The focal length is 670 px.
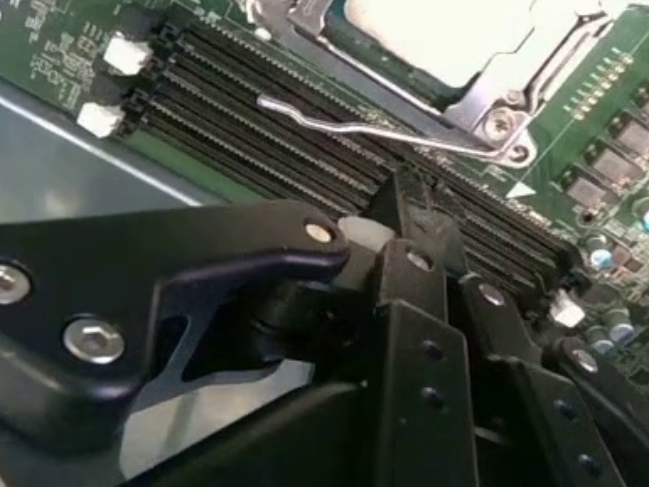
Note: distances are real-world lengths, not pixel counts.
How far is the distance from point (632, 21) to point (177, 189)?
13.6 cm

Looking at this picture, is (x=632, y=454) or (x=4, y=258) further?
(x=632, y=454)

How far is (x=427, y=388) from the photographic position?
8.3 cm

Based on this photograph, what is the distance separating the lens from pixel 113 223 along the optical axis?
9.0 centimetres

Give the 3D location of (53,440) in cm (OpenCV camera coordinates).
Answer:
(-2.7, 2.0, 6.9)

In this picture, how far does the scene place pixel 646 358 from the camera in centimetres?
23.1

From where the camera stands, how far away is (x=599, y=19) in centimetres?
16.6

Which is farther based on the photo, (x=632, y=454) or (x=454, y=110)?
(x=454, y=110)

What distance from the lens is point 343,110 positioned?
0.190 metres

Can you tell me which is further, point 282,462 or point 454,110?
point 454,110

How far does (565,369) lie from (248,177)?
0.394 feet

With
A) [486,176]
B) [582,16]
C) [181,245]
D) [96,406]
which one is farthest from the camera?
[486,176]

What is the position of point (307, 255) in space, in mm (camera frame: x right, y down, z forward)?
(-2, 2, 105)

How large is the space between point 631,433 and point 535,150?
108 mm

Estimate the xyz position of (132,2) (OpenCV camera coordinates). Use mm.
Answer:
(-51, -64, 181)

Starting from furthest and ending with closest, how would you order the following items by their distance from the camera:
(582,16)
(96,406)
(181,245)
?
(582,16)
(181,245)
(96,406)

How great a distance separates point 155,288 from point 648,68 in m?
0.152

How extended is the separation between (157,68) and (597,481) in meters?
0.145

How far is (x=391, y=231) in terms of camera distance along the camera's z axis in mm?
135

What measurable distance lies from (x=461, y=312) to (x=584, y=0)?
9.8 cm

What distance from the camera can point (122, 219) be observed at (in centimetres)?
9.2

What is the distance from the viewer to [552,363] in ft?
0.374

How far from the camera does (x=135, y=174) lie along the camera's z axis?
200 mm
